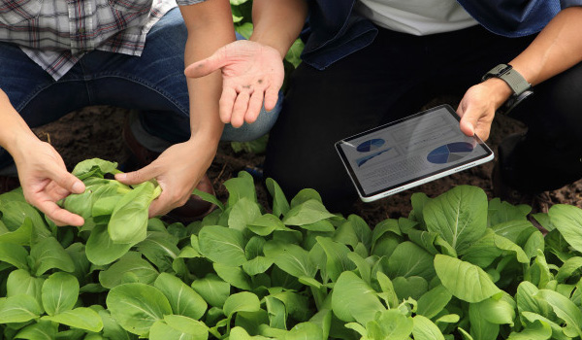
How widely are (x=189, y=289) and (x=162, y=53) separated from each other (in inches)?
28.9

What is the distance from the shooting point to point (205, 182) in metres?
1.80

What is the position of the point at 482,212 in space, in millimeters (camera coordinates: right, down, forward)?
(425, 94, 1348)

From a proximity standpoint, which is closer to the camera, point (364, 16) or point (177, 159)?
point (177, 159)

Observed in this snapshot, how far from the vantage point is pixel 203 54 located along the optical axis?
1.48 m

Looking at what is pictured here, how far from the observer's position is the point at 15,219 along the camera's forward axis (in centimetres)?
136

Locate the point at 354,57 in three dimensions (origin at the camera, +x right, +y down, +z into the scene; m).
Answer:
(0.18, -0.32, 1.72)

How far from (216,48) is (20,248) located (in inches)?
25.0

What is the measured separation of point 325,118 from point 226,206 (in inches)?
15.8

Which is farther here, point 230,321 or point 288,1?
point 288,1

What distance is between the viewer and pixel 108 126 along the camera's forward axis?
216cm

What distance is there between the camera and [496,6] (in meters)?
1.46

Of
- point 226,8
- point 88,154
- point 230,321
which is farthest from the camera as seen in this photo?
point 88,154

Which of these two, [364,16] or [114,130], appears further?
[114,130]

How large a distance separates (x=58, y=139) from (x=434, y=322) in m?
1.46

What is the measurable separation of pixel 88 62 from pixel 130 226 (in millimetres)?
650

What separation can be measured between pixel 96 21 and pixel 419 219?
938 millimetres

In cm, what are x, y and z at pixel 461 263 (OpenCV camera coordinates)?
(33, 18, 119)

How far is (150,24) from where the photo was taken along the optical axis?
5.47 ft

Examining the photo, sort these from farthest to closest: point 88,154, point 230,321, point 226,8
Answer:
point 88,154 → point 226,8 → point 230,321

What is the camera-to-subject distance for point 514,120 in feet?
7.05

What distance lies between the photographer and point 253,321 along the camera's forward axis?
3.99ft

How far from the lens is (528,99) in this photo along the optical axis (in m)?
1.60
